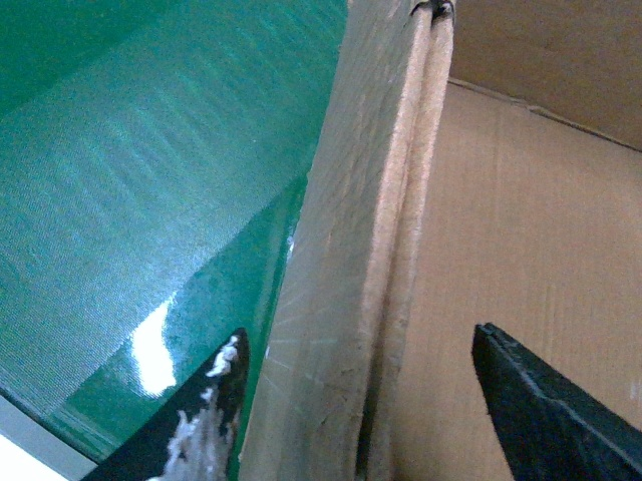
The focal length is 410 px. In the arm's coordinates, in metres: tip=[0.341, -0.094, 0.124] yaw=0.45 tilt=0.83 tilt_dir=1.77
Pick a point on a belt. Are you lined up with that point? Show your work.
Belt: at (150, 150)
Going straight down, the gripper lands at: (365, 341)
Gap right in the picture: about -0.087 m
Gap up in the picture: about 0.135 m
Picture right, in the arm's axes = (cos(yaw), sin(yaw)) = (cos(0.45), sin(0.45)) = (0.900, 0.435)
Picture up, in the arm's axes = (-sin(yaw), cos(yaw)) = (-0.435, 0.900)
Move = gap right * picture right + gap up * picture up = -0.087 * (0.900, 0.435) + 0.135 * (-0.435, 0.900) = (-0.137, 0.084) m
New position = tip + move = (0.341, -0.094) + (-0.137, 0.084) = (0.204, -0.010) m
Distance to move = sqrt((-0.137)^2 + 0.084^2) = 0.161 m
Lined up (within 0.02 m)? 0.161 >= 0.02, so no
